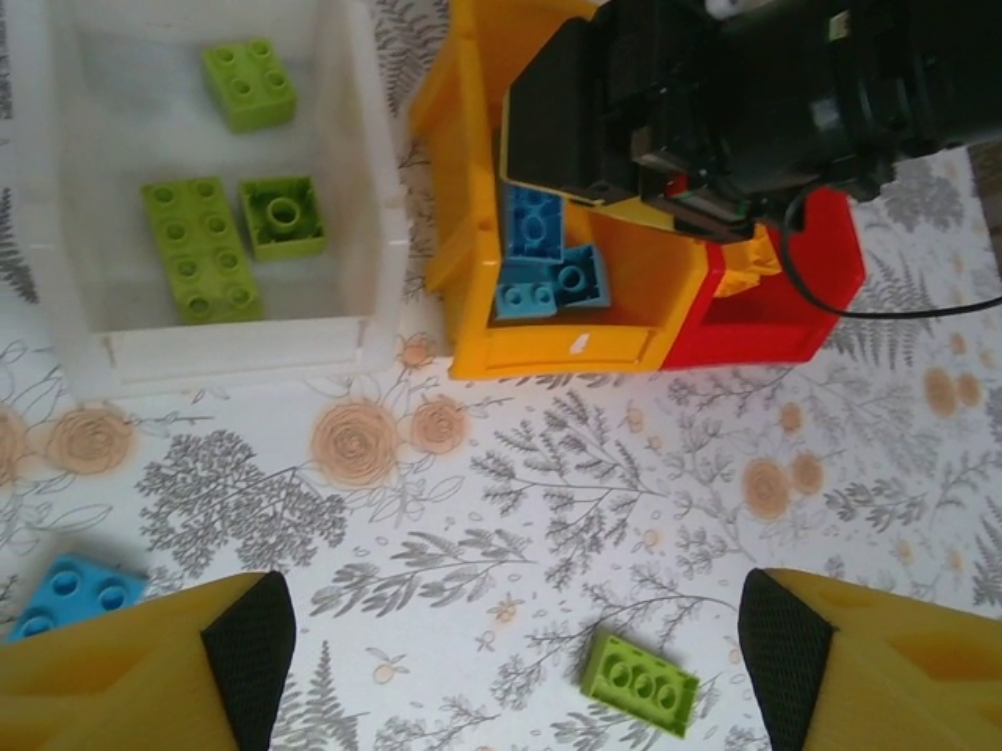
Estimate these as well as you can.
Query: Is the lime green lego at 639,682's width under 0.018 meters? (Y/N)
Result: N
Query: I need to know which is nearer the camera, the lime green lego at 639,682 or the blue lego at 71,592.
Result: I'd say the blue lego.
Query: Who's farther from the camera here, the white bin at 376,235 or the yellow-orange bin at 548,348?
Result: The yellow-orange bin, it's more distant.
